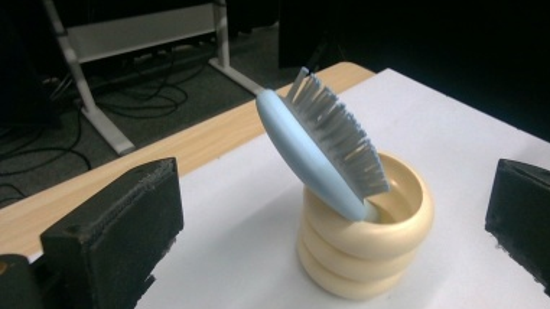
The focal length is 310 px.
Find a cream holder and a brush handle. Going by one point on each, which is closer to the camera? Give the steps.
Cream holder: at (355, 254), depth ≈ 22.3 cm
Brush handle: at (302, 155), depth ≈ 13.6 cm
Comparison: 13.6 < 22.3
Closer to the camera: brush handle
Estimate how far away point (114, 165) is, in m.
0.39
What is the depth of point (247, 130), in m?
0.46
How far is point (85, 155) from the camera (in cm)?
128.7
